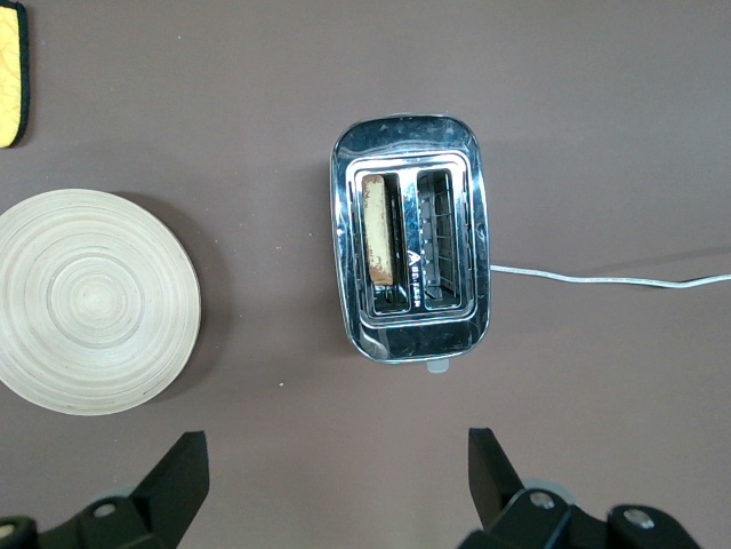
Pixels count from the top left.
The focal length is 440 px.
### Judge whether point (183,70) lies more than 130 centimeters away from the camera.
No.

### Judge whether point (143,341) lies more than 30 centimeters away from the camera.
Yes.

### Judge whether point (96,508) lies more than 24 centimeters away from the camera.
No.

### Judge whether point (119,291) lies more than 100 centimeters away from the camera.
No.

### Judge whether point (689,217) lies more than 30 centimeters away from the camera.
Yes.

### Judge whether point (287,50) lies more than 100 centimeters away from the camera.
No.

